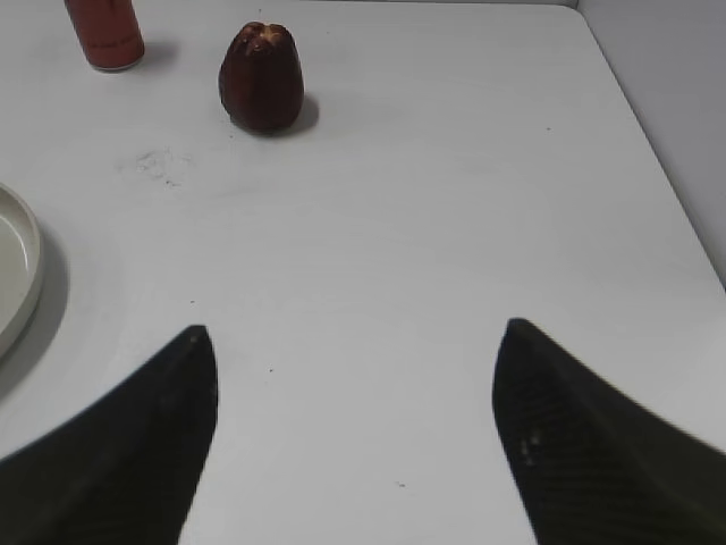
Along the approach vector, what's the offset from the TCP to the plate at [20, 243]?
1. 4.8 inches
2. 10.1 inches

2

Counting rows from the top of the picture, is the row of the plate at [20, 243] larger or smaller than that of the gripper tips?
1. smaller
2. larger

1

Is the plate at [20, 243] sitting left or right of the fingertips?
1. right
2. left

2

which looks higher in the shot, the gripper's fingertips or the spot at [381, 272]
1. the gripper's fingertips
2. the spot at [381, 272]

2

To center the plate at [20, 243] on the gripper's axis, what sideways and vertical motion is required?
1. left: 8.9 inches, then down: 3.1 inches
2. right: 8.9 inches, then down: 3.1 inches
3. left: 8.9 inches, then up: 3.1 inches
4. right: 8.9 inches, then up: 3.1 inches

1

